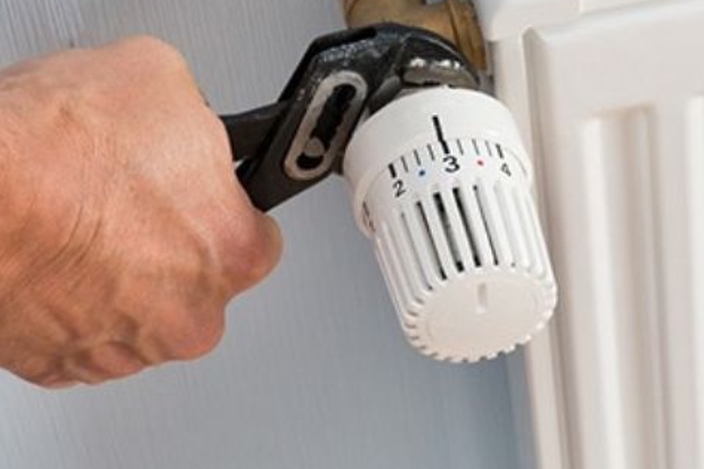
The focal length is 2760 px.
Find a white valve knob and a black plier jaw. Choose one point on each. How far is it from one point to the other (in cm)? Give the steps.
White valve knob: at (453, 222), depth ≈ 74.1 cm
Black plier jaw: at (335, 104), depth ≈ 76.9 cm
Gap in the image plane ≈ 4.5 cm
Depth gap = 76.9 - 74.1 = 2.8 cm
Total distance = √(gap in the image plane² + depth gap²) = √(4.5² + 2.8²) = 5.3 cm
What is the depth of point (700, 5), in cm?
77.3
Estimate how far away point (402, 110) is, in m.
0.753
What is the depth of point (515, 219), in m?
0.743
